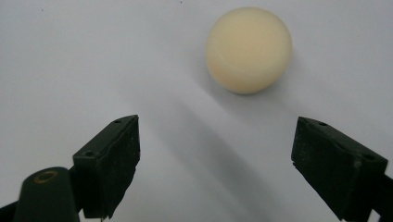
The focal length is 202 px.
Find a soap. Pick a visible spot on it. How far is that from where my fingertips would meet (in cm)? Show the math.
Where the fingertips would meet: at (212, 122), depth ≈ 11.2 cm
Soap: at (249, 49), depth ≈ 14.5 cm
Ahead = object depth − fingertip depth = 14.5 − 11.2 = 3.3 cm
Right of the fingertips ≈ 3.0 cm
Down from the fingertips ≈ -5.1 cm
Straight-line distance = √(ahead² + right² + down²) = √(3.3² + 3.0² + (-5.1)²) = 6.8 cm
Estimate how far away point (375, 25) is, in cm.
18.0
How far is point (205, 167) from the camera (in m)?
0.157
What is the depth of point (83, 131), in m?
0.168
